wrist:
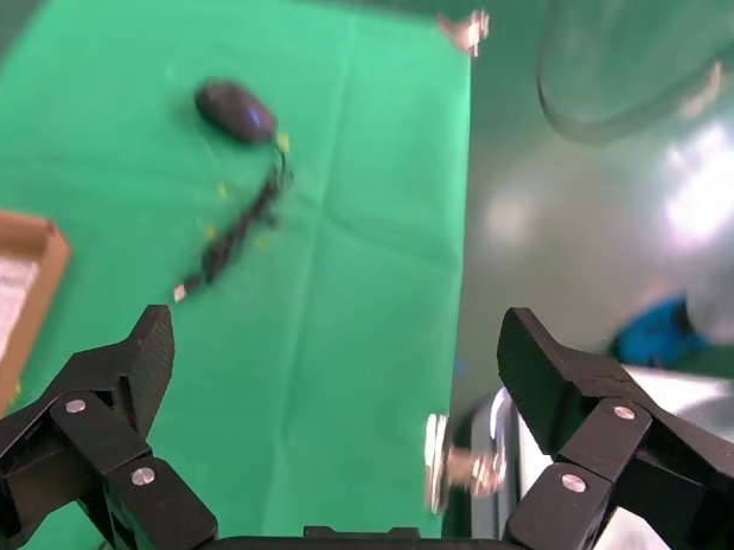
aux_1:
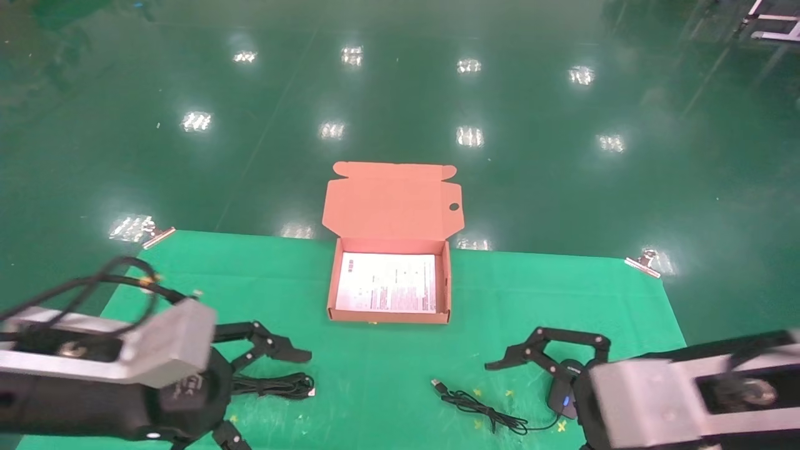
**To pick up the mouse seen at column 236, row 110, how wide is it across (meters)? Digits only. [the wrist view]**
0.057

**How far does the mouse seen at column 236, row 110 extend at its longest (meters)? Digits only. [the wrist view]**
0.103

